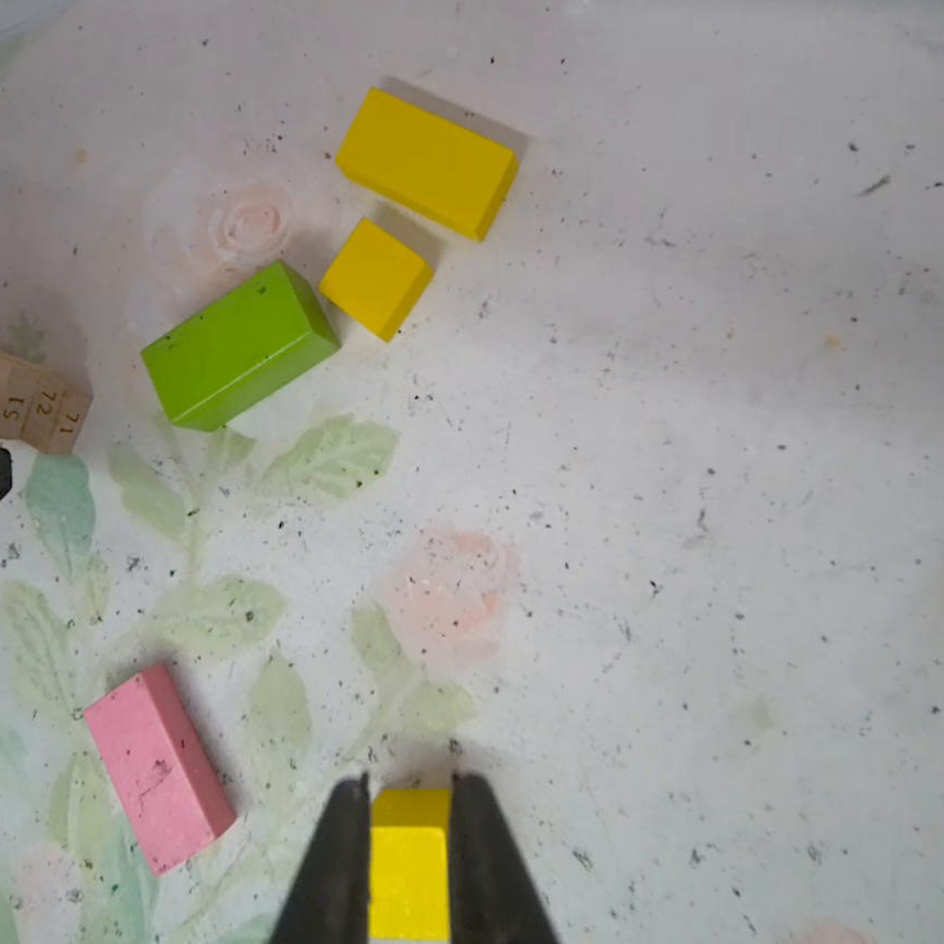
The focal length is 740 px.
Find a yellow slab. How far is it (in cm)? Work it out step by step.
Location: (424, 162)
Endpoints: (350, 128), (503, 200)
Size in pixels = sqrt((503 - 350)^2 + (200 - 128)^2) = 169 px
Actual size: about 6.2 cm
Distance = focal length * actual size / size in pixels = 740 * 6.2 / 169 = 27.1 cm
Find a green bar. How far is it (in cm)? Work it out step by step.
Location: (256, 337)
Endpoints: (161, 402), (316, 299)
Size in pixels = sqrt((316 - 161)^2 + (402 - 299)^2) = 186 px
Actual size: about 6.4 cm
Distance = focal length * actual size / size in pixels = 740 * 6.4 / 186 = 25.5 cm
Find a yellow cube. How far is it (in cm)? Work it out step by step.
Location: (373, 282)
Endpoints: (338, 254), (413, 305)
Size in pixels = sqrt((413 - 338)^2 + (305 - 254)^2) = 91 px
Actual size: about 3.2 cm
Distance = focal length * actual size / size in pixels = 740 * 3.2 / 91 = 26.0 cm
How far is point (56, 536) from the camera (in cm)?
29.8
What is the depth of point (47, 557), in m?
0.297
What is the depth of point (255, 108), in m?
0.300
